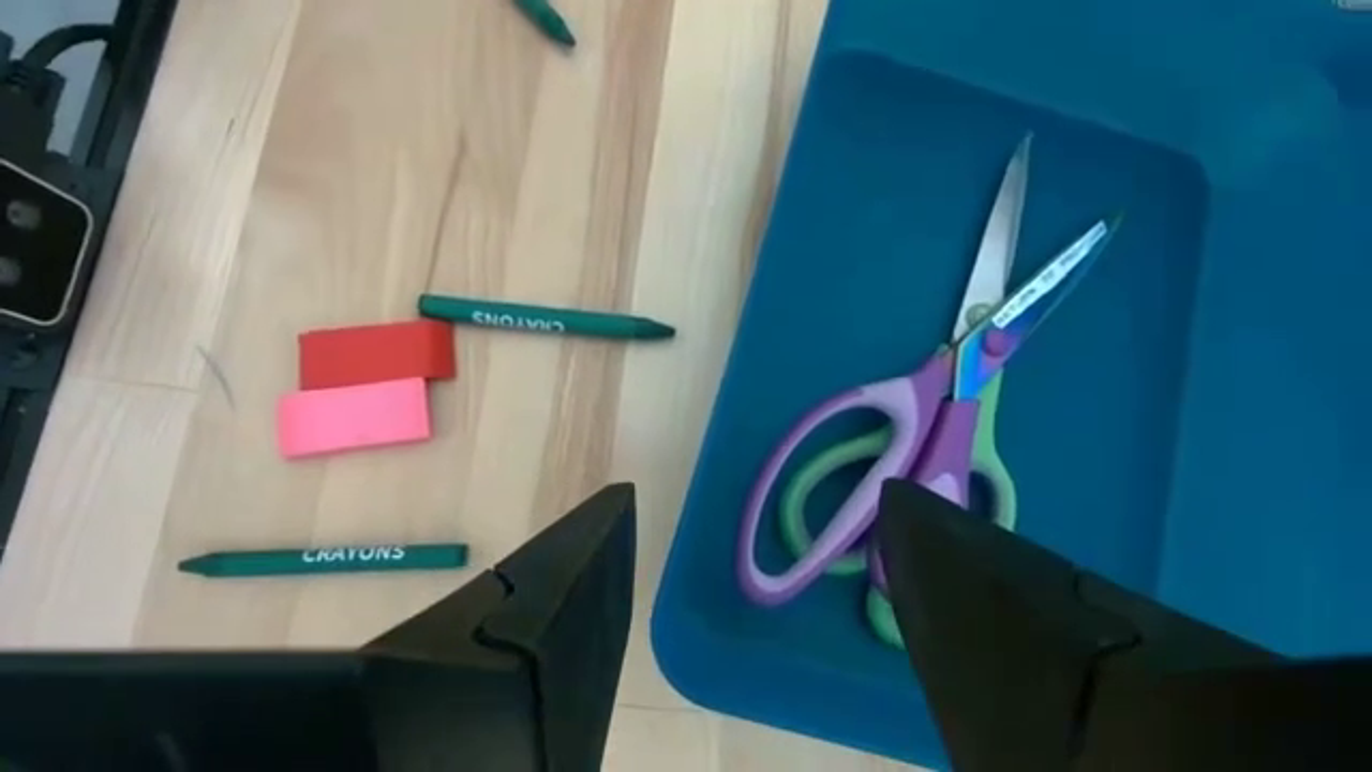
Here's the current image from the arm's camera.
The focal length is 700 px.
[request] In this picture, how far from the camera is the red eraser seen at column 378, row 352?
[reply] approx. 23.2 centimetres
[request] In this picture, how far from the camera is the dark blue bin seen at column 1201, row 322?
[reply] approx. 26.2 centimetres
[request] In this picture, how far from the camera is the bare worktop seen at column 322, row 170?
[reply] approx. 24.9 centimetres
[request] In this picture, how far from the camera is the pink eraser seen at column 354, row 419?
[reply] approx. 22.7 centimetres
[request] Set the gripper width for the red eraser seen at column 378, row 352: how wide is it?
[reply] approx. 1.9 centimetres
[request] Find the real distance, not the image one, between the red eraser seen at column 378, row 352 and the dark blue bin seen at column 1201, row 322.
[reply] approx. 30.0 centimetres
